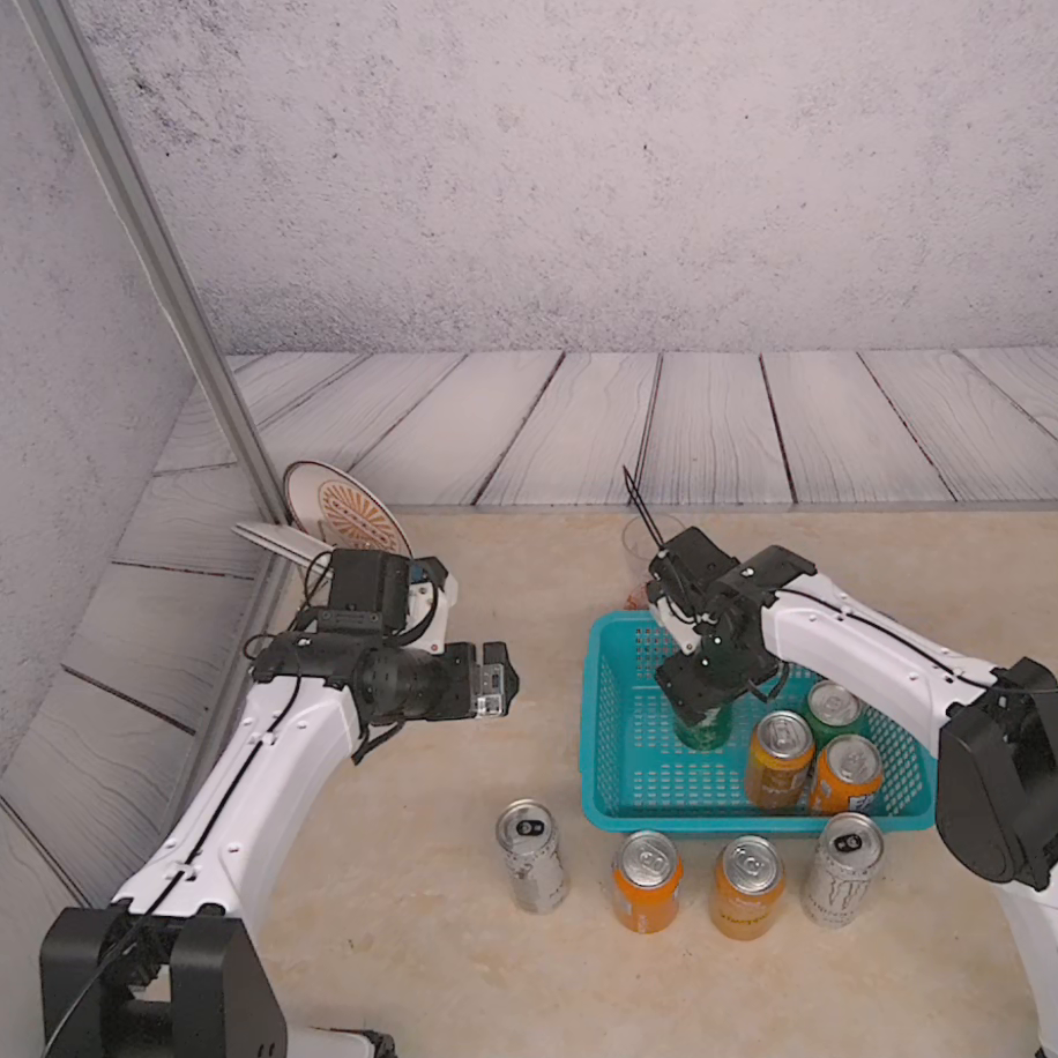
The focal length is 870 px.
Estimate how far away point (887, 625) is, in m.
0.633
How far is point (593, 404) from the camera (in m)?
1.127
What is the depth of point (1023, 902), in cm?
58.2
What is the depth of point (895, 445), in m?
1.188
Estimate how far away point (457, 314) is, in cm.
103.8
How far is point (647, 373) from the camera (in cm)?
109.8
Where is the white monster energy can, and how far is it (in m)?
(844, 864), 0.765 m
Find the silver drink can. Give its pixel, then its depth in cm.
(527, 829), 77.9 cm
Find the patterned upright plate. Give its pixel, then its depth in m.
(323, 503), 1.059 m
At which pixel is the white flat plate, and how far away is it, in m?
(282, 544), 0.920 m
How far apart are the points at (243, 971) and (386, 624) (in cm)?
29.8
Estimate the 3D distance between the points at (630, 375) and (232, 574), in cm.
57.7
